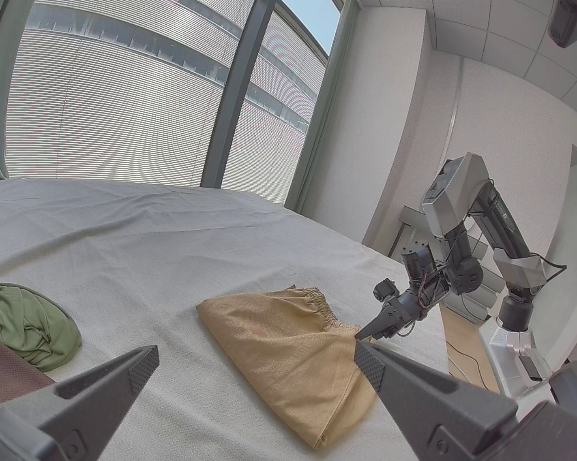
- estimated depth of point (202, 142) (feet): 4
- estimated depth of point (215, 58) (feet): 4
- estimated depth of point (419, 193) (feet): 8
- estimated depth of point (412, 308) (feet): 1
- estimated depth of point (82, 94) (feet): 2
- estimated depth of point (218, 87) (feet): 4
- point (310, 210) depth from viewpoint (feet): 8
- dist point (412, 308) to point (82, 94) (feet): 5
